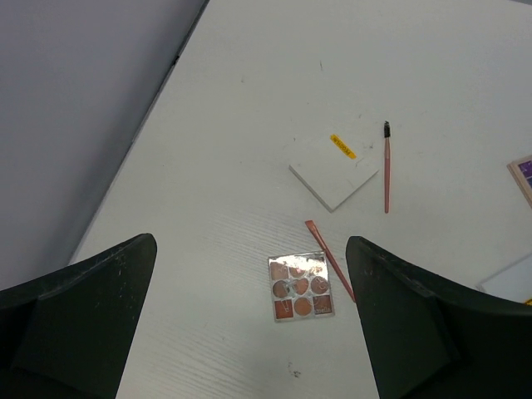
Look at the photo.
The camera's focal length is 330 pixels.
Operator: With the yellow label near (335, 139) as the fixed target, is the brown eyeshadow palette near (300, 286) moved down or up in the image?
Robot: up
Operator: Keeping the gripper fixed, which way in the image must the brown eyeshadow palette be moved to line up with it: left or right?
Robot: left
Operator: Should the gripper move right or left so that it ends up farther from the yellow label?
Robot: left
